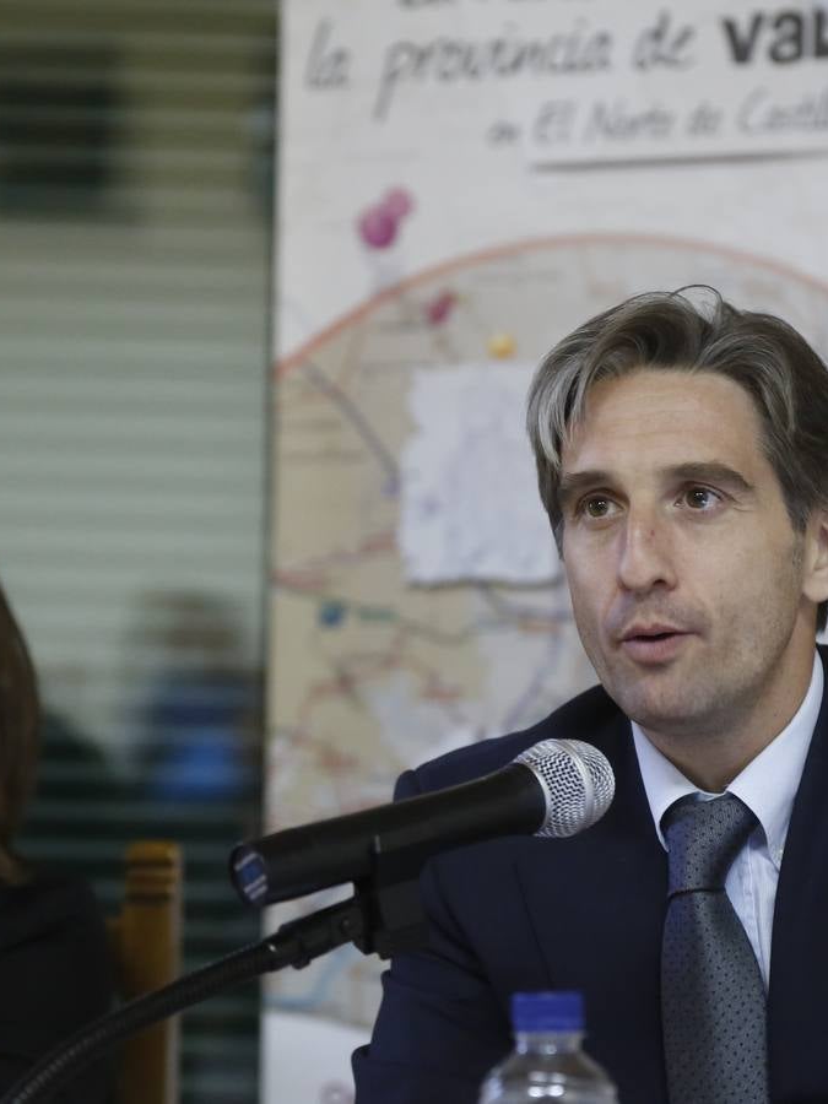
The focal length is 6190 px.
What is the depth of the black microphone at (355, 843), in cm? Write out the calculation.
Edge pixels: (230, 863), (614, 775)
Physical span across the view: about 20.5 cm
Span in pixels = sqrt((614 - 230)^2 + (863 - 775)^2) = 394 px
Depth = focal length * physical span / span in pixels = 6190 * 20.5 / 394 = 322.1 cm
